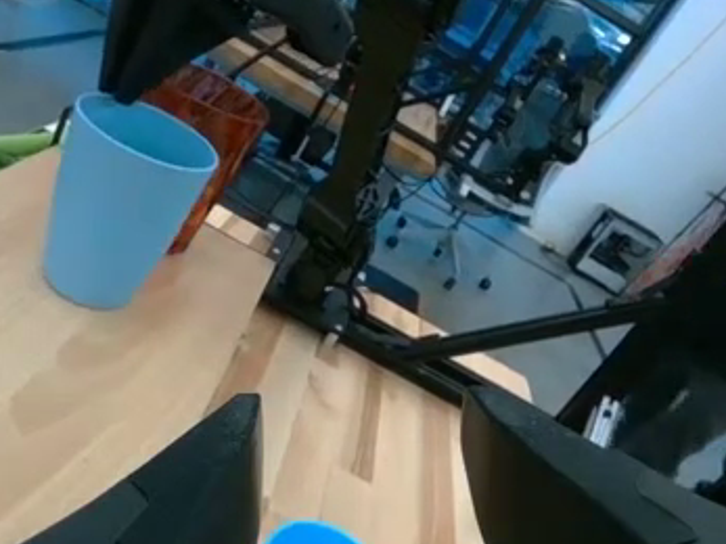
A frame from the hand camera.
The blue cup at pixel (139, 160) — real length?
(A) 11.7 cm
(B) 5.7 cm
(C) 2.8 cm
(D) 1.3 cm
(A) 11.7 cm
Set the gripper width for the blue cup at pixel (139, 160): how wide is it?
(A) 18.7 cm
(B) 11.2 cm
(C) 6.7 cm
(C) 6.7 cm
How far is the blue cup at pixel (139, 160) from where the picture was taken?
(A) 144.5 cm
(B) 69.3 cm
(C) 33.2 cm
(D) 15.9 cm
(C) 33.2 cm
